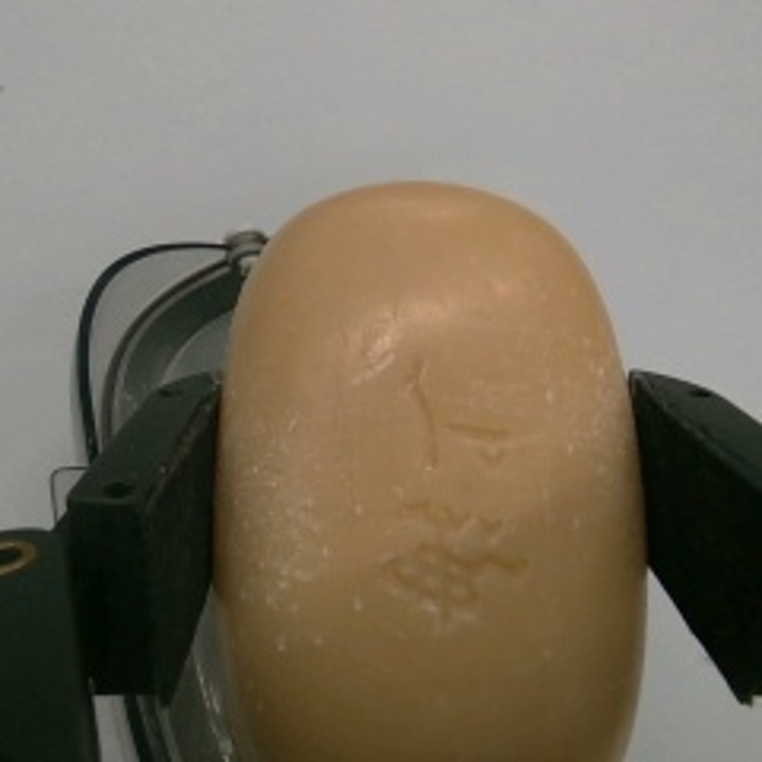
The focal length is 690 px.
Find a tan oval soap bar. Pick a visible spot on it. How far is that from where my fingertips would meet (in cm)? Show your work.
Where the fingertips would meet: at (411, 427), depth: about 11.4 cm
Tan oval soap bar: at (433, 563), depth: about 7.5 cm
Forward = object depth - fingertip depth = 7.5 - 11.4 = -3.9 cm
Right of the fingertips: about -0.1 cm
Down from the fingertips: about 1.2 cm
Distance = sqrt(forward^2 + right^2 + down^2) = sqrt((-3.9)^2 + (-0.1)^2 + 1.2^2) = 4.1 cm
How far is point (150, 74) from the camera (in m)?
0.24
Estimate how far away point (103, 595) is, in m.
0.07
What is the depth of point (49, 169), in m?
0.22
